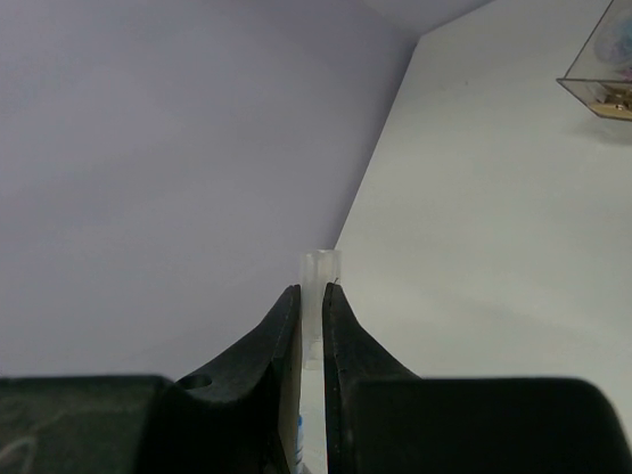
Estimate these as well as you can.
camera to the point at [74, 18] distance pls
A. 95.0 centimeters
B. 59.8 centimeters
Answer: B.
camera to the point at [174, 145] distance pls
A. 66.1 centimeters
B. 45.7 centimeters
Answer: A.
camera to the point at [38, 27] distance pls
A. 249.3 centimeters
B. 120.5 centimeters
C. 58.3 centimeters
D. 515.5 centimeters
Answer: C.
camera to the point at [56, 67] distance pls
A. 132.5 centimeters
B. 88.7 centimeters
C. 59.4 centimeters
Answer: C.
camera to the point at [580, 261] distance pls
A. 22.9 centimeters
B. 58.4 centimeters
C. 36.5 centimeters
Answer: C.
